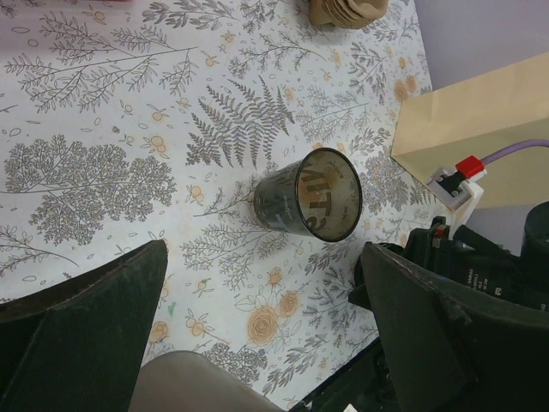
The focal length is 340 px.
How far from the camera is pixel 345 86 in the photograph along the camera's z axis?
482 millimetres

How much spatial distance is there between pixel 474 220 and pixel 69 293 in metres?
0.767

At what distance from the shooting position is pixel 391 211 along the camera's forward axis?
20.74 inches

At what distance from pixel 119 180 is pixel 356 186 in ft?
0.736

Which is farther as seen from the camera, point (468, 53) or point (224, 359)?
point (468, 53)

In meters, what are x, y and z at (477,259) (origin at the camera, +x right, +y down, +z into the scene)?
(0.195, 0.047, 0.310)

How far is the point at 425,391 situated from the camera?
0.300ft

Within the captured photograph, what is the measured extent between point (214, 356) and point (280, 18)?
40.1 centimetres

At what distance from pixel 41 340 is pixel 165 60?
316 mm

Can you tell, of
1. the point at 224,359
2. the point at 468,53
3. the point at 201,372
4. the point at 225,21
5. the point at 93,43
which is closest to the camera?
the point at 201,372

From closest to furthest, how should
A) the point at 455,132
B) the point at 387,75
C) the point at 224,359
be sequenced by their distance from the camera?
the point at 224,359 < the point at 455,132 < the point at 387,75

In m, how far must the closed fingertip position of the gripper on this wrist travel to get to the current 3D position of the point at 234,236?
0.213

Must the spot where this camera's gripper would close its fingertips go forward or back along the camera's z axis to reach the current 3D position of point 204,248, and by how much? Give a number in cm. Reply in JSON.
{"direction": "forward", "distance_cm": 18.9}

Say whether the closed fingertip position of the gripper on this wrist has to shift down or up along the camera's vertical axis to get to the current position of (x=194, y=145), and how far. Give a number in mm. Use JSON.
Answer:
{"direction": "up", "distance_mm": 82}

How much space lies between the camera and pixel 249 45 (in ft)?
1.271

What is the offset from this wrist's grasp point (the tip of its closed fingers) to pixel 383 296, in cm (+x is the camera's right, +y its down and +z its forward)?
(4.4, 1.5, -2.4)

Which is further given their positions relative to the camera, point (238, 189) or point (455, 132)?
point (455, 132)

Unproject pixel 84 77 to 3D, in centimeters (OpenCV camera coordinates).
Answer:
(-15.6, -11.2, 28.4)

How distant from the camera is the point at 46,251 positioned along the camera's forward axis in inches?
10.25

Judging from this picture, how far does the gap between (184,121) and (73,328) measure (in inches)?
11.13

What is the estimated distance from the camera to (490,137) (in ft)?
1.405

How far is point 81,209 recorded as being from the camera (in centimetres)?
27.6

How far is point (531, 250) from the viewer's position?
25.4 cm

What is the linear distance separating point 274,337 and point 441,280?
1.018ft

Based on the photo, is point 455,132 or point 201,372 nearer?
point 201,372

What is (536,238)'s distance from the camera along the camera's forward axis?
24.4 cm

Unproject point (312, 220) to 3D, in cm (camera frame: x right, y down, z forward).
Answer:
(5.0, 1.2, 37.7)
